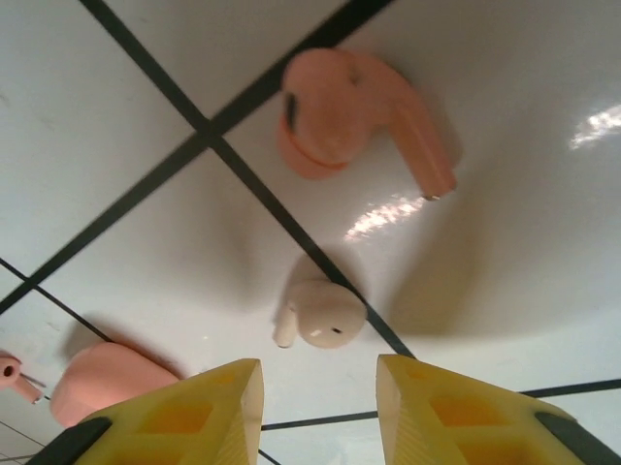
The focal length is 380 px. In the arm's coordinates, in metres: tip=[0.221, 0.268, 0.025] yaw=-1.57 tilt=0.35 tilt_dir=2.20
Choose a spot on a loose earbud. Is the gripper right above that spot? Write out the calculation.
Loose earbud: pixel (322, 315)
Going straight down, the gripper lands at: (333, 331)
Gap right in the picture ≈ 0.000 m
Gap up in the picture ≈ 0.019 m
Picture right, in the arm's axes = (cos(yaw), sin(yaw)) = (cos(-1.57), sin(-1.57)) = (0.001, -1.000)
Picture up, in the arm's axes = (-sin(yaw), cos(yaw)) = (1.000, 0.001)
Move = gap right × picture right + gap up × picture up = 0.000 × (0.001, -1.000) + 0.019 × (1.000, 0.001) = (0.019, 0.000) m
Goal = tip + move = (0.221, 0.268) + (0.019, 0.000) = (0.240, 0.268) m
Distance to move = √(0.019² + 0.000²) = 0.019 m
Lined up (within 0.02 m)? 0.019 < 0.02, so yes
